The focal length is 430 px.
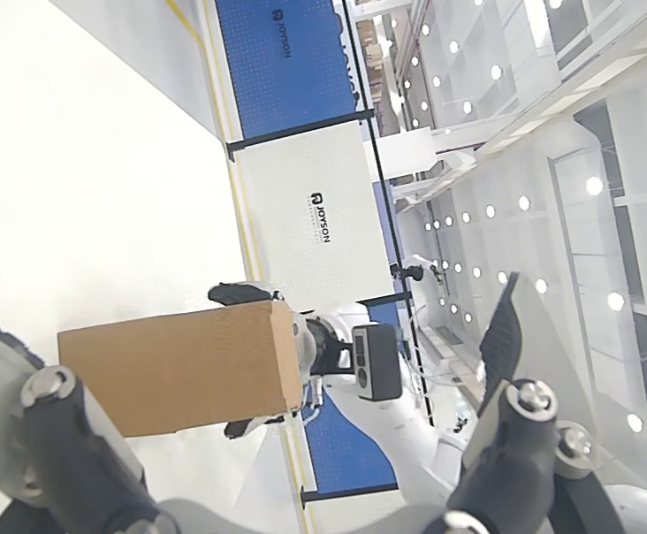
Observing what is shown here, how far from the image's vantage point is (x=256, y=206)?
3234 millimetres

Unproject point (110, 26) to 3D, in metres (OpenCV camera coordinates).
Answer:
(-0.930, -1.056, 1.755)

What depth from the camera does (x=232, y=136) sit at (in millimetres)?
3207

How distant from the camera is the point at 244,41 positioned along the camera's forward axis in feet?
10.251

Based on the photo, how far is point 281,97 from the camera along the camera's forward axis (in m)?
3.121

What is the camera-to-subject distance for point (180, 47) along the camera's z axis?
8.541 ft

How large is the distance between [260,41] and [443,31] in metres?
4.189

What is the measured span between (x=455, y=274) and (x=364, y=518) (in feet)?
15.031

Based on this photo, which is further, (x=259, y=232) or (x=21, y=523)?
(x=259, y=232)

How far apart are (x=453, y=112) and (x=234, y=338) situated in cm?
686.2

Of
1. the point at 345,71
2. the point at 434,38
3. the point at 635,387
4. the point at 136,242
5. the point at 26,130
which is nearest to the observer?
the point at 26,130

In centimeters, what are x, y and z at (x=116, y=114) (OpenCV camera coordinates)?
(-21.9, -16.1, 42.9)

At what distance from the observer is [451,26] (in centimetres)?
594.6

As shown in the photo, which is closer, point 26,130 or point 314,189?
point 26,130

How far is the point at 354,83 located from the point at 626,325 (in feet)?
14.227

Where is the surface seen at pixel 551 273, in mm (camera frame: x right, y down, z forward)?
(3082, 90, 5816)

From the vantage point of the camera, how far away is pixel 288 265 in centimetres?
324.4

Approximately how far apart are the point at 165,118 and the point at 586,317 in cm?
614.7

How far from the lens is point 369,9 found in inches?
235.17

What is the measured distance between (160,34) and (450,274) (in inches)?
229.16

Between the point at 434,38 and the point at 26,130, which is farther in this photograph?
the point at 434,38

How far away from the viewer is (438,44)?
6.329 m

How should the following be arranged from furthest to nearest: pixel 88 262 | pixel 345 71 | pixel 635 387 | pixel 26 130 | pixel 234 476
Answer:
pixel 635 387, pixel 345 71, pixel 234 476, pixel 88 262, pixel 26 130
